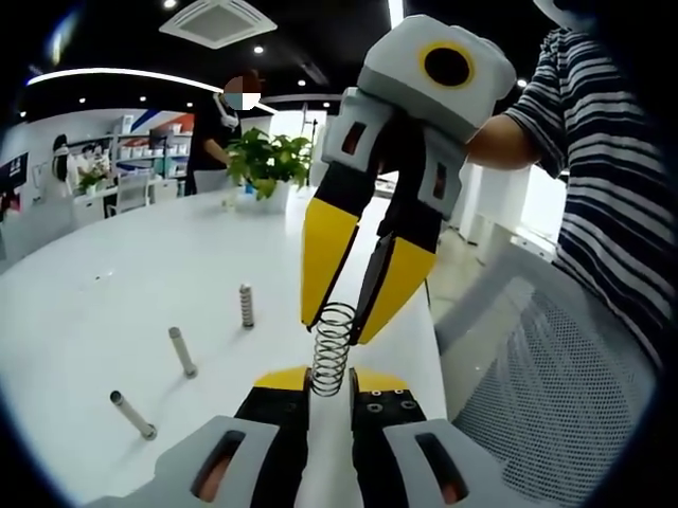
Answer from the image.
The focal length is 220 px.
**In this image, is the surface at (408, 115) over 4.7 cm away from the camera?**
Yes

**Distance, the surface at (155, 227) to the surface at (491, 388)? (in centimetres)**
About 88.7 cm

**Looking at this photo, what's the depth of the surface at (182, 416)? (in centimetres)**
About 12.3 cm

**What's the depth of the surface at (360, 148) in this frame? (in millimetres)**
About 96 mm

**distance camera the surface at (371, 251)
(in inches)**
About 21.8 in

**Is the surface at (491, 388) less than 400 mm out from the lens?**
Yes

